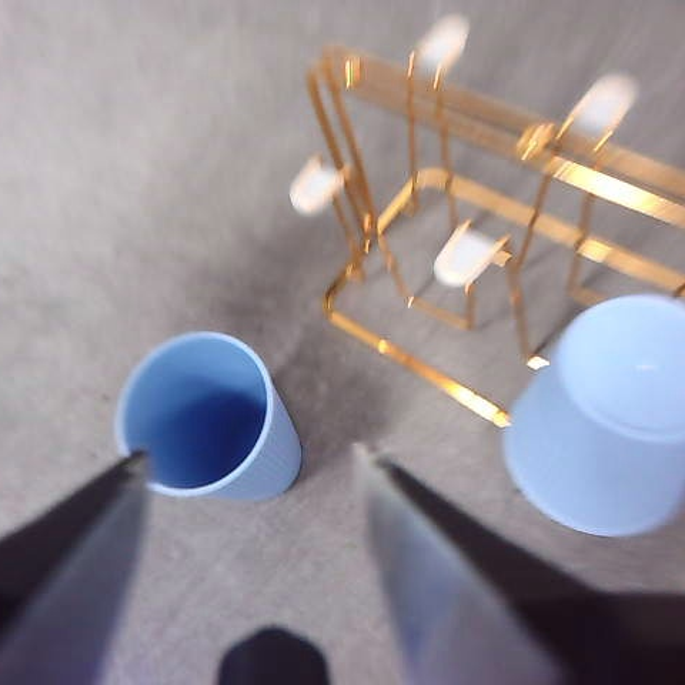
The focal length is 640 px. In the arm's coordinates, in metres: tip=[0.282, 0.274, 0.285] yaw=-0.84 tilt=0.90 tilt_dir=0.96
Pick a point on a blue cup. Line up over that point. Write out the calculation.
Blue cup: at (607, 435)
Going straight down, the gripper lands at: (389, 604)
Error right in the picture ≈ 0.094 m
Error up in the picture ≈ 0.039 m
Picture right, in the arm's axes = (cos(yaw), sin(yaw)) = (cos(-0.84), sin(-0.84)) = (0.667, -0.745)
Picture up, in the arm's axes = (-sin(yaw), cos(yaw)) = (0.745, 0.667)
Move = error right × picture right + error up × picture up = 0.094 × (0.667, -0.745) + 0.039 × (0.745, 0.667) = (0.092, -0.044) m
Target = tip + move = (0.282, 0.274) + (0.092, -0.044) = (0.374, 0.230) m
Length of the move = √(0.092² + (-0.044)²) = 0.102 m
Lined up before moving (within 0.02 m)? 0.102 ≥ 0.02, so no
